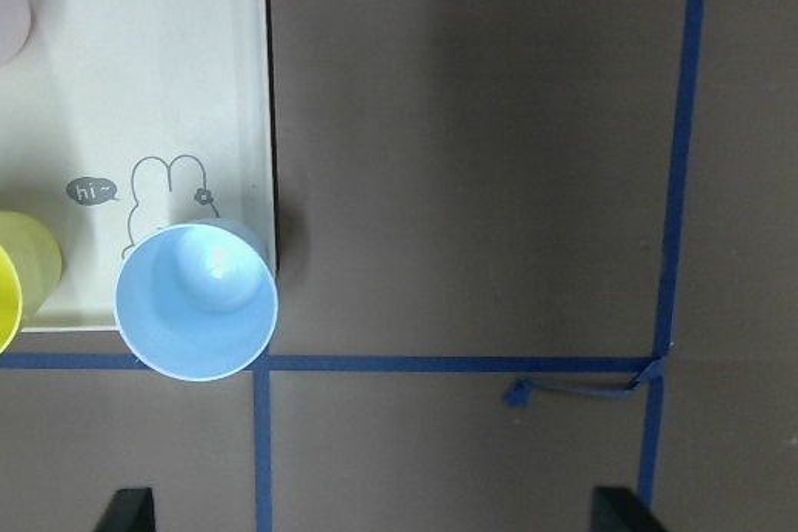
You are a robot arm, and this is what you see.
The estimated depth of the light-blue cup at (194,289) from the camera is 41 centimetres.
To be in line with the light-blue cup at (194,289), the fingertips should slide 9 centimetres left.
